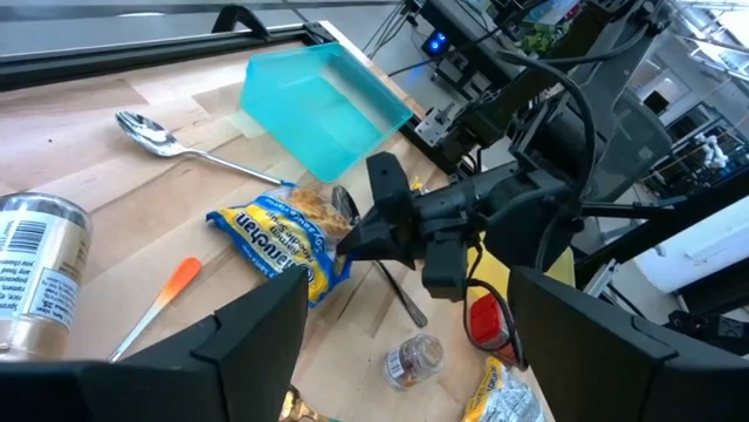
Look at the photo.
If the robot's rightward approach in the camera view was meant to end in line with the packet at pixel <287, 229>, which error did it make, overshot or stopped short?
overshot
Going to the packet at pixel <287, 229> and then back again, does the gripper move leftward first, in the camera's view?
yes
